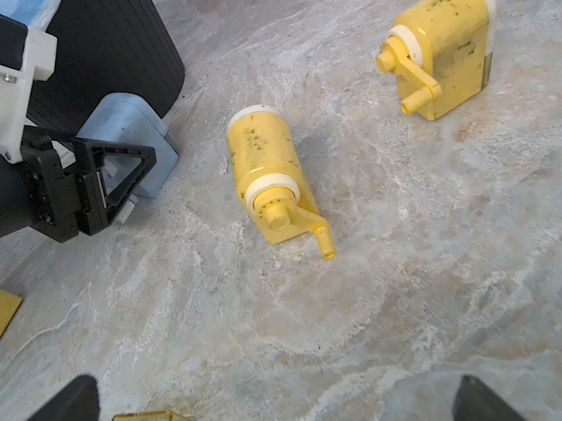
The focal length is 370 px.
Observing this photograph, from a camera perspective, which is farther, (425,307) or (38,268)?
(38,268)

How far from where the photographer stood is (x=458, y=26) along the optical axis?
0.248 m

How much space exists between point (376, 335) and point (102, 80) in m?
0.340

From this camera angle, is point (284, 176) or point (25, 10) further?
point (25, 10)

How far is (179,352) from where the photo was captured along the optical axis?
0.279 metres

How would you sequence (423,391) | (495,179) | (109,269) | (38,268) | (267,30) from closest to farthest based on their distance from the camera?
(423,391) < (495,179) < (109,269) < (38,268) < (267,30)

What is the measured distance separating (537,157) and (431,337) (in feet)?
0.483

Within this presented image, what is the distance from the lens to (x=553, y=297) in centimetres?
21.7

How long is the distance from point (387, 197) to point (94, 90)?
30.7cm

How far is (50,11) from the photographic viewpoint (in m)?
0.278

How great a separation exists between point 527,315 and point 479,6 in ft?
0.629

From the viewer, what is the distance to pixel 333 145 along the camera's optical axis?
1.084 ft

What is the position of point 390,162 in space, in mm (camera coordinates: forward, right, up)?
(301, 90, 38)

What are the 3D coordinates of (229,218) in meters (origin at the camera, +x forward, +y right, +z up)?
(0.328, -0.047, -0.005)

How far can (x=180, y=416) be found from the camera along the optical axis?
0.785 feet

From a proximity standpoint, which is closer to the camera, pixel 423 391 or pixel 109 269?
pixel 423 391

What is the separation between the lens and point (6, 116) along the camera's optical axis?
0.242 meters

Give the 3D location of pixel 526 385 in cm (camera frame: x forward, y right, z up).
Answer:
(20.2, 13.2, -8.7)

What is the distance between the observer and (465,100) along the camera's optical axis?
0.300 metres

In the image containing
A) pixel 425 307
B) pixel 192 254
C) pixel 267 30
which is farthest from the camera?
pixel 267 30

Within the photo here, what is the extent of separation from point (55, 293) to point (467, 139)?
0.388m

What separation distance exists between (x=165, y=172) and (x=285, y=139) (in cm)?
17.8

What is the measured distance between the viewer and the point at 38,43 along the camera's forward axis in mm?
244
